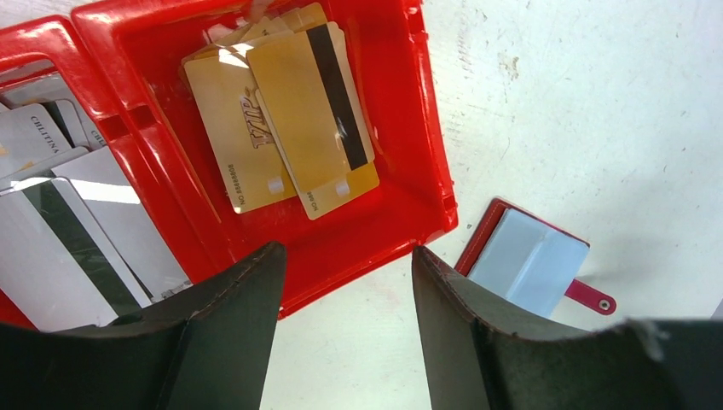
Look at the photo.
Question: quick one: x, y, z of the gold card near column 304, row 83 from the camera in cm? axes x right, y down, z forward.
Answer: [-3.1, -7.0, 20.5]

